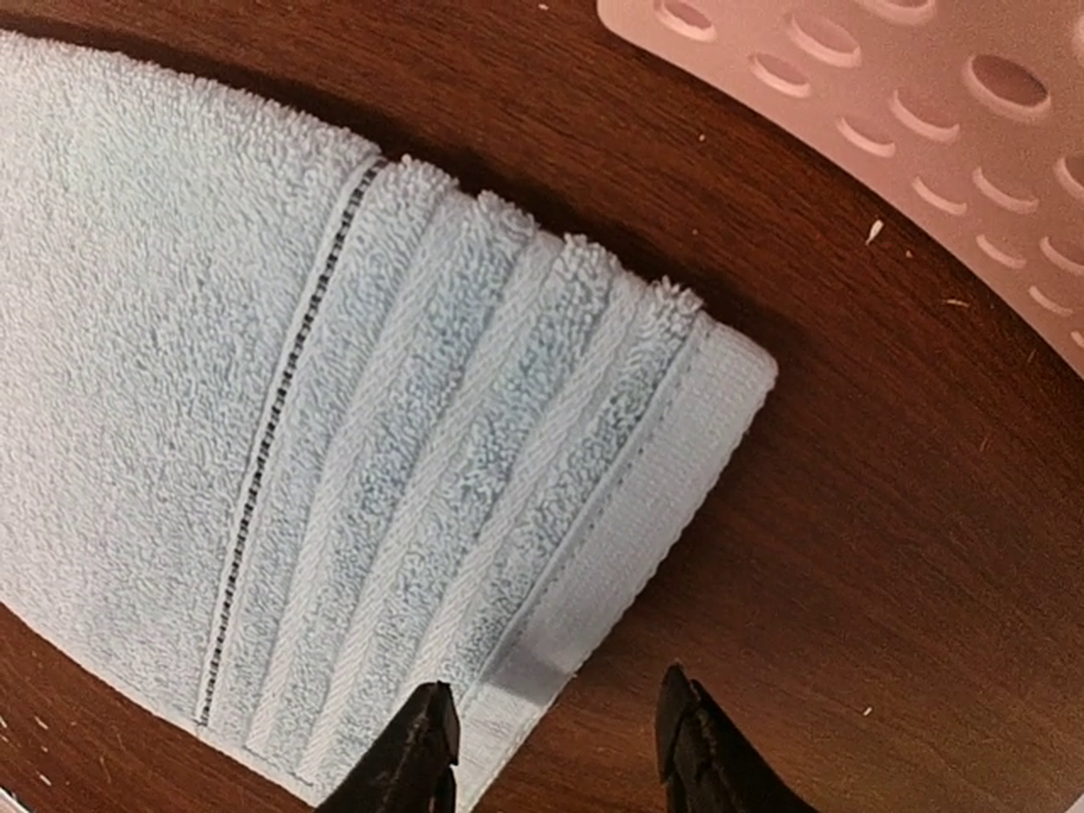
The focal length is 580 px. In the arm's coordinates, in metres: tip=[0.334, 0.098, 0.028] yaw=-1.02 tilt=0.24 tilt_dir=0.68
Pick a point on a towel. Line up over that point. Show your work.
Towel: pixel (351, 436)
Where the gripper would land: (561, 668)
Offset right in the picture ≈ -0.036 m
Offset up in the picture ≈ 0.049 m
Picture right, in the arm's axes = (cos(yaw), sin(yaw)) = (cos(-1.02), sin(-1.02)) = (0.523, -0.852)
Picture up, in the arm's axes = (-sin(yaw), cos(yaw)) = (0.852, 0.523)
Move = offset right × picture right + offset up × picture up = -0.036 × (0.523, -0.852) + 0.049 × (0.852, 0.523) = (0.023, 0.056) m
Goal = tip + move = (0.334, 0.098) + (0.023, 0.056) = (0.357, 0.154) m
Distance to move = √(0.023² + 0.056²) = 0.061 m
Lined up already (within 0.02 m)? 0.061 ≥ 0.02, so no
